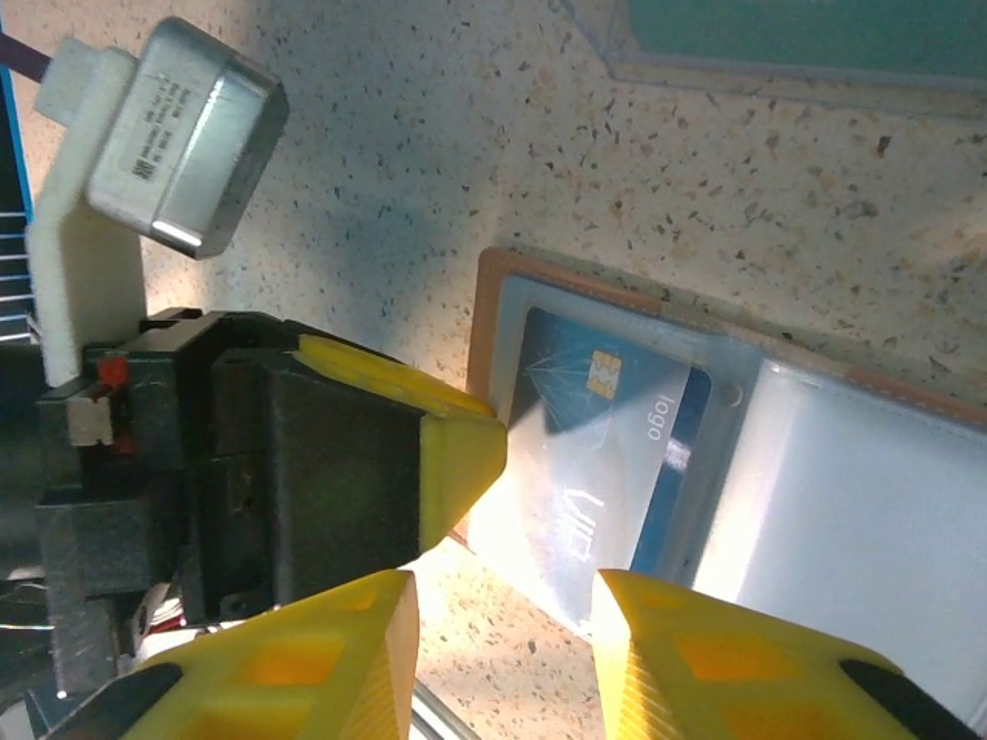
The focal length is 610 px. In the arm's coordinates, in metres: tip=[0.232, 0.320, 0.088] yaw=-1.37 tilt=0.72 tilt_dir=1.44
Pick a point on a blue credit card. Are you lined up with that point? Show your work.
Blue credit card: at (608, 409)
Where the gripper would land, going straight down: (687, 465)
Gap right in the picture ≈ -0.022 m
Gap up in the picture ≈ 0.009 m
Picture right, in the arm's axes = (cos(yaw), sin(yaw)) = (cos(-1.37), sin(-1.37)) = (0.199, -0.980)
Picture up, in the arm's axes = (-sin(yaw), cos(yaw)) = (0.980, 0.199)
Move = gap right × picture right + gap up × picture up = -0.022 × (0.199, -0.980) + 0.009 × (0.980, 0.199) = (0.004, 0.023) m
New position = tip + move = (0.232, 0.320) + (0.004, 0.023) = (0.236, 0.343) m
Distance to move = √(0.004² + 0.023²) = 0.023 m
Lined up (within 0.02 m)? 0.023 ≥ 0.02, so no
